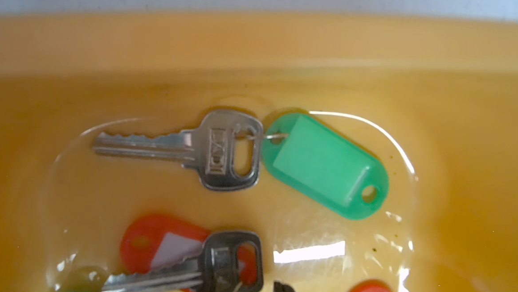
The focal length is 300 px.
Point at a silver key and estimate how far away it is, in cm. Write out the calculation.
Position in the image: (201, 147)
Endpoints: (98, 135), (260, 154)
Apparent span = sqrt((260 - 98)**2 + (154 - 135)**2) = 163 px
Real span ~ 5.2 cm
Distance = focal length * real span / apparent span = 300 * 5.2 / 163 = 9.6 cm
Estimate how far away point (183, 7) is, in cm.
9.3
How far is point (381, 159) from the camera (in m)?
0.105
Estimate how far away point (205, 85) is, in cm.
9.5
